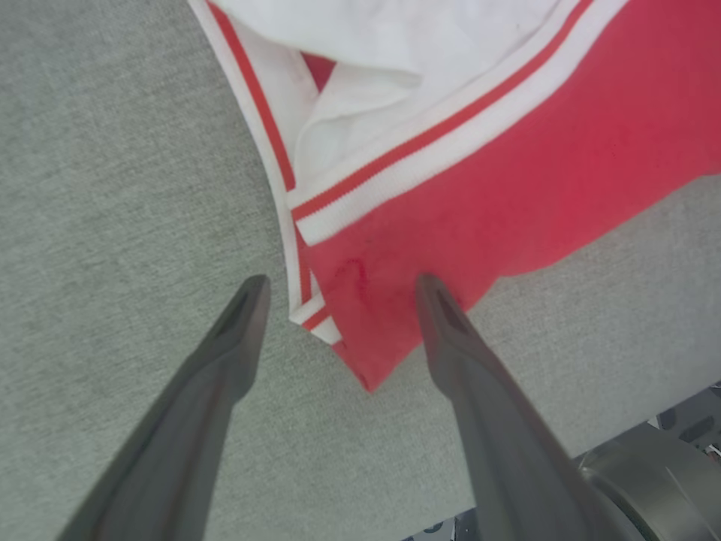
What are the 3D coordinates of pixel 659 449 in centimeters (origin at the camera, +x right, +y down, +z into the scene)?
(30.4, 18.2, 36.7)

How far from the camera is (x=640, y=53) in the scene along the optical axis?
12.5cm

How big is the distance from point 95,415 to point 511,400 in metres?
0.14

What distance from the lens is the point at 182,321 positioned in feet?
0.41

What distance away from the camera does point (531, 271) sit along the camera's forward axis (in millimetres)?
142

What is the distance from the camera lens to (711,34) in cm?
12.8

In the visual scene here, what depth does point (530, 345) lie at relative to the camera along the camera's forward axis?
0.499ft

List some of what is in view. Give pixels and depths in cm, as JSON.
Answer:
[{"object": "garment", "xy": [517, 173], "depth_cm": 12.5}]

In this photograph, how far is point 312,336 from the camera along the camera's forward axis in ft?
0.44

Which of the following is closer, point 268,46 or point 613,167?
point 268,46

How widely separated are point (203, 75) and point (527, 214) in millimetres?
118

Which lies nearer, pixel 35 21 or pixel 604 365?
pixel 35 21

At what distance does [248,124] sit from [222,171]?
0.68 inches

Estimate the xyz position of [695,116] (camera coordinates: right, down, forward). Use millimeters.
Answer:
(129, -59, 134)

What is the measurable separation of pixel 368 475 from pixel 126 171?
146mm

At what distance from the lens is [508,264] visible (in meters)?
0.14

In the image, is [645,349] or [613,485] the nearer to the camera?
[645,349]

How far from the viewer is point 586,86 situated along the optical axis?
12.3 cm
